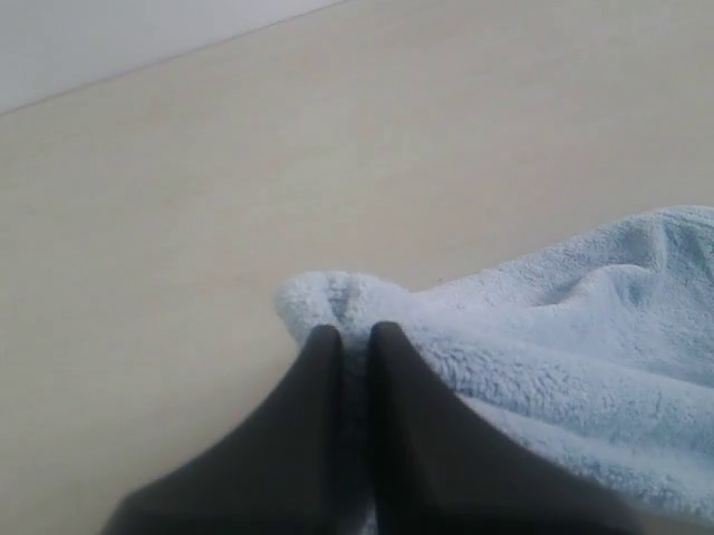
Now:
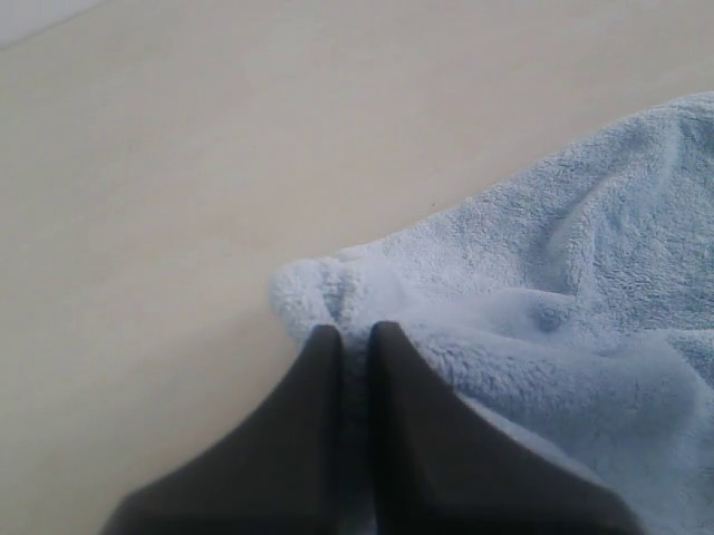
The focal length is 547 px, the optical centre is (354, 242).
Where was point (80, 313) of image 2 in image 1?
[109, 352]
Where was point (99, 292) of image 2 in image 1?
[128, 334]
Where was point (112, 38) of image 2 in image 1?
[158, 98]
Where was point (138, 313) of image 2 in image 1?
[163, 357]
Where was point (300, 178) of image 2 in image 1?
[321, 245]
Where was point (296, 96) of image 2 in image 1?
[322, 169]
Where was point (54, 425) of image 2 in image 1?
[76, 456]
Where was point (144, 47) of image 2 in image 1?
[187, 110]
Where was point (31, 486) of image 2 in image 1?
[50, 513]
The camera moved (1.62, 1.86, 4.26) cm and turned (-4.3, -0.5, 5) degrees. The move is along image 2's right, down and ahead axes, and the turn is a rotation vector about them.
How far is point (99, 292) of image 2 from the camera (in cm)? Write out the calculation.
Same point in image 1: (128, 334)
Lens distortion: small
With the camera's turn undone = (128, 334) rotated by (4.3, 0.5, -5) degrees = (143, 311)
Parallax in x = 143 - 99 = 44 px
Pixels from centre = 143 - 354 = -211 px
Depth = (focal length · move right - pixels from centre · move ahead) / parallax = (547 · 1.62 - (-211) · 4.26) / 44 = (886.14 - (-898.86)) / 44 = 1785 / 44 = 40.6 cm
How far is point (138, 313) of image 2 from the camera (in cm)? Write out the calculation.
Same point in image 1: (163, 357)
Lens distortion: small
With the camera's turn undone = (163, 357) rotated by (4.3, 0.5, -5) degrees = (180, 330)
Parallax in x = 180 - 138 = 42 px
Pixels from centre = 180 - 354 = -174 px
Depth = (focal length · move right - pixels from centre · move ahead) / parallax = (547 · 1.62 - (-174) · 4.26) / 42 = (886.14 - (-741.24)) / 42 = 1627.38 / 42 = 38.7 cm
